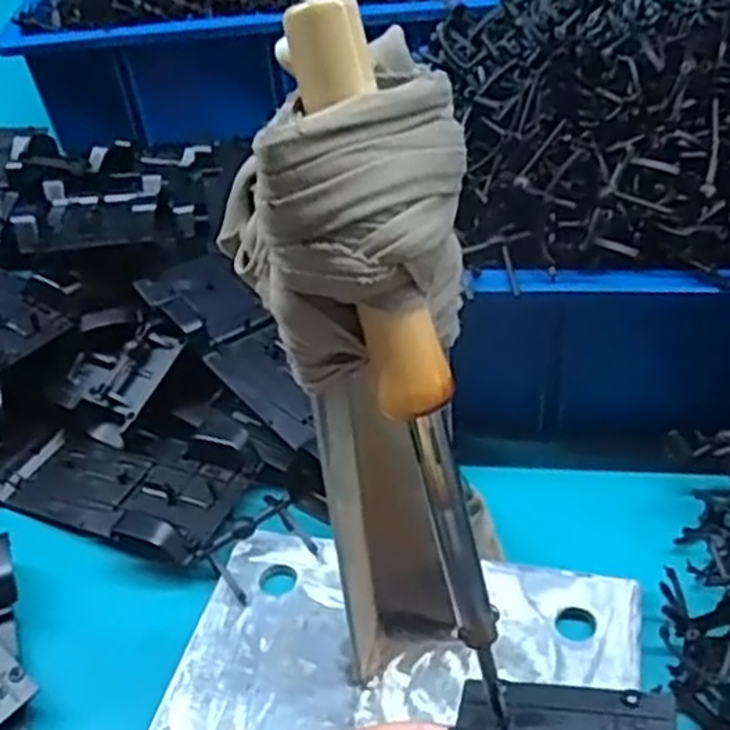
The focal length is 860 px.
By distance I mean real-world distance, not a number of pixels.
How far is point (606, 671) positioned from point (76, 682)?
232 millimetres

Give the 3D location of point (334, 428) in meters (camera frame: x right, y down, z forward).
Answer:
(-0.010, 0.021, 0.286)

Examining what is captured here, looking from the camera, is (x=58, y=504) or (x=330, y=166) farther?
(x=58, y=504)

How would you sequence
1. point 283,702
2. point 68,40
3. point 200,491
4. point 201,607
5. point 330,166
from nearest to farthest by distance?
point 330,166
point 283,702
point 201,607
point 200,491
point 68,40

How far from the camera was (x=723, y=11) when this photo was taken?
419mm

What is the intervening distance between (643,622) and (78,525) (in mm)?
283

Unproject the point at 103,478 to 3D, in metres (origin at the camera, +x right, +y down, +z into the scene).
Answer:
(-0.141, 0.061, 0.467)

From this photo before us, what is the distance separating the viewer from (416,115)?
0.744 ft

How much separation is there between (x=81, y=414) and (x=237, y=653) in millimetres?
182

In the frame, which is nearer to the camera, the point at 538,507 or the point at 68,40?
the point at 538,507

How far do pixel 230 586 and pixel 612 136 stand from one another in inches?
10.96

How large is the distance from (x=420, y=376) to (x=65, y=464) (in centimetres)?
30.9

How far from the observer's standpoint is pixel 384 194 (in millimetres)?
219

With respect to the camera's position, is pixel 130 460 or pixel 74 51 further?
pixel 74 51

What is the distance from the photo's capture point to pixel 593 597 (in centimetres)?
38.4

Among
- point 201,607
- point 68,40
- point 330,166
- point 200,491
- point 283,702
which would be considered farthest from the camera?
point 68,40

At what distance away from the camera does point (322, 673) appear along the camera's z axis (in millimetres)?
369

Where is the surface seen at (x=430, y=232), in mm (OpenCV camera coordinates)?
(17, -35, 225)

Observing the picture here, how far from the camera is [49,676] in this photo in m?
0.39

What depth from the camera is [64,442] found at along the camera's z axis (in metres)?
0.50

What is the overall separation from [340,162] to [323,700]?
239mm

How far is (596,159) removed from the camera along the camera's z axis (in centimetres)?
40.1

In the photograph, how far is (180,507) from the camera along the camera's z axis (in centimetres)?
43.8
